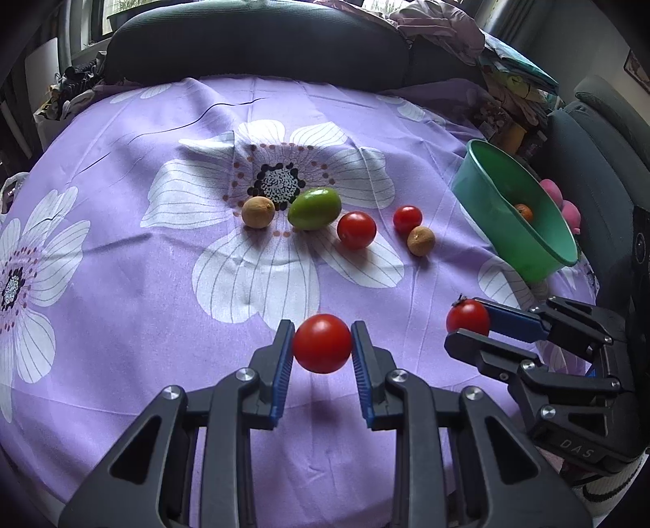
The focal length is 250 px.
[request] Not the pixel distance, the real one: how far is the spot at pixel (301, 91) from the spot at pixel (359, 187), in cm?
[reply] Approximately 27.6 cm.
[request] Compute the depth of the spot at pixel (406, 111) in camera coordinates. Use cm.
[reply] 43.1 cm, roughly.
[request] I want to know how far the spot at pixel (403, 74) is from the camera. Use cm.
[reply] 47.8 cm, roughly.
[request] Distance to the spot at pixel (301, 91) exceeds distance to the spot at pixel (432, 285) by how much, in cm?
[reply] Depth difference is 16.2 cm.
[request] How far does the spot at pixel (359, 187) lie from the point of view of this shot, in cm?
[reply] Maybe 23.3 cm.
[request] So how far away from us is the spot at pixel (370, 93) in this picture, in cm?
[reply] 45.7 cm.
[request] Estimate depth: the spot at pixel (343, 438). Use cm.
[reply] The camera is 10.7 cm from the spot at pixel (343, 438).
